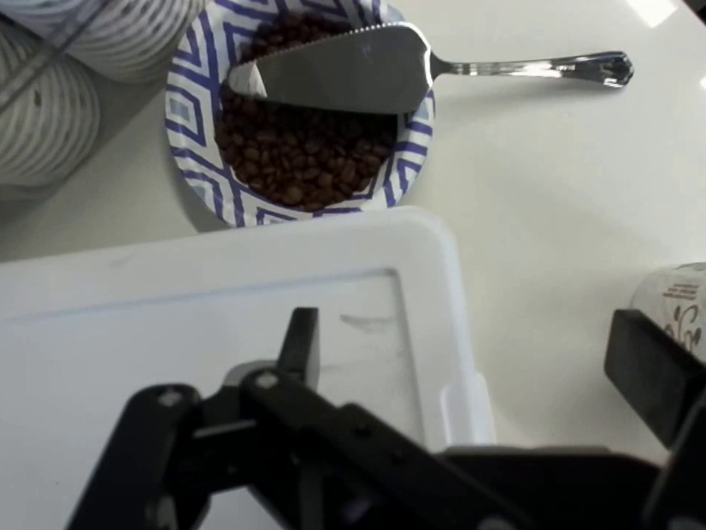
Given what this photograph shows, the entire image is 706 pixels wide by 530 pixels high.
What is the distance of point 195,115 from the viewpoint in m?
0.32

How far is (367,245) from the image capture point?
0.21m

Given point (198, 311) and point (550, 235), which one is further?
point (550, 235)

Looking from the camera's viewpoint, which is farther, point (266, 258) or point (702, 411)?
point (266, 258)

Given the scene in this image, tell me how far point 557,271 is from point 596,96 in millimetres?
105

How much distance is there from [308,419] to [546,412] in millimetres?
274

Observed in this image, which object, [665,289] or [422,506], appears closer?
[422,506]

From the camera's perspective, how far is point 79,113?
0.33 m

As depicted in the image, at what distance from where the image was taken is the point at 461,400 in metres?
0.21

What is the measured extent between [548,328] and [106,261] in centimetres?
24.8

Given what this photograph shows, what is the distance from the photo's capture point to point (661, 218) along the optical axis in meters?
0.32

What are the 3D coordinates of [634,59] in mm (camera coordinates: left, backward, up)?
(-163, -312, 119)

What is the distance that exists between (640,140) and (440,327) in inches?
7.71

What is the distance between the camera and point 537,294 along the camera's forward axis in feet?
1.07

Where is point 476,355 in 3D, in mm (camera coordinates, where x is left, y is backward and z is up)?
(-76, -334, -56)

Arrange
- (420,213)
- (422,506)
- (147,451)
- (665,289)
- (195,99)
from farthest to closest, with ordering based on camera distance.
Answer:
(195,99) > (665,289) > (420,213) > (147,451) > (422,506)

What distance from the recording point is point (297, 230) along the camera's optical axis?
0.703ft

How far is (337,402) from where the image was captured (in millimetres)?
220

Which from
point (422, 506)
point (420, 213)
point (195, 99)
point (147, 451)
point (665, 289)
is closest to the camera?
point (422, 506)

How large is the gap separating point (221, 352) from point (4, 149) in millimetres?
178

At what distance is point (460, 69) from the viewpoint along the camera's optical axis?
0.29m

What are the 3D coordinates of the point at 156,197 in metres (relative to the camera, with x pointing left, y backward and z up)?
(0.127, -0.352, 0.044)

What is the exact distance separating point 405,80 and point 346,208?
76 millimetres
